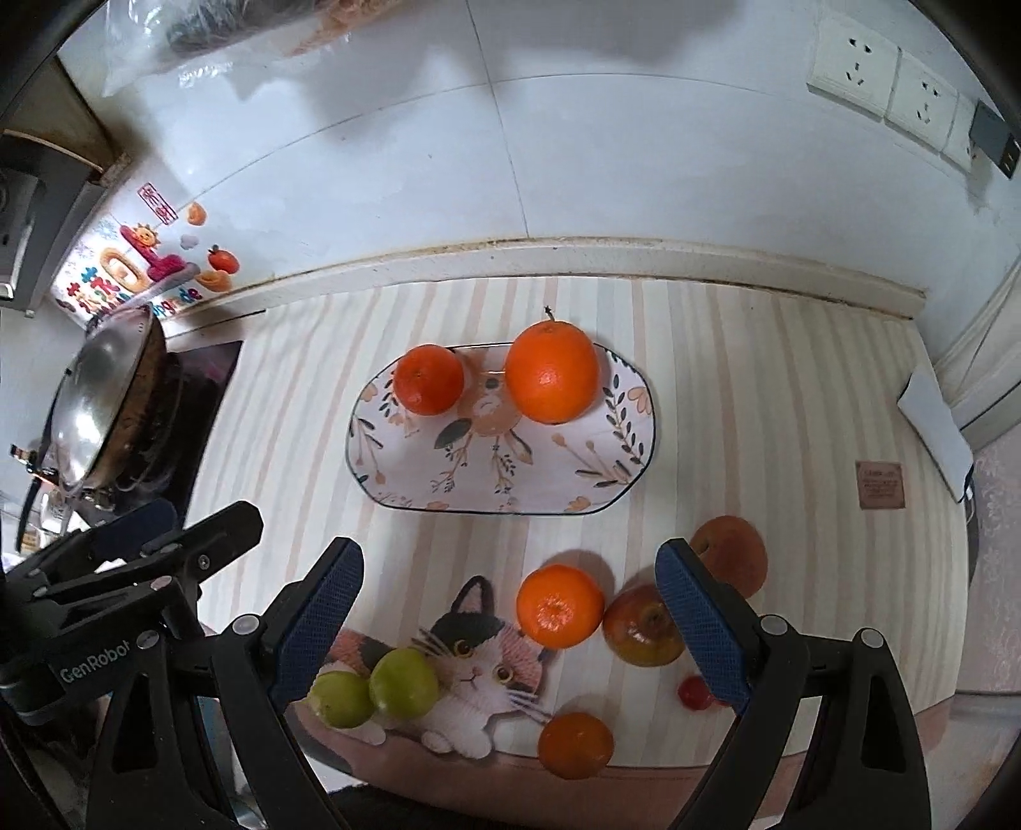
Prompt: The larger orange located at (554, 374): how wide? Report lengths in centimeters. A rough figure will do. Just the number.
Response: 8

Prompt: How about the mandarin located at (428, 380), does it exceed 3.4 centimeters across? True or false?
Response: true

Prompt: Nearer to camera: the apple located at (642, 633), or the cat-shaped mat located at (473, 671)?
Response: apple

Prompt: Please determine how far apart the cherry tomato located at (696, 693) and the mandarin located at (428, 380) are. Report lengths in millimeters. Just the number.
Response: 339

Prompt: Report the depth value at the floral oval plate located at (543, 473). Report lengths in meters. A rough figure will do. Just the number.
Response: 0.33

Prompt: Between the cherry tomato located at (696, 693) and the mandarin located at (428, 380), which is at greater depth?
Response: mandarin

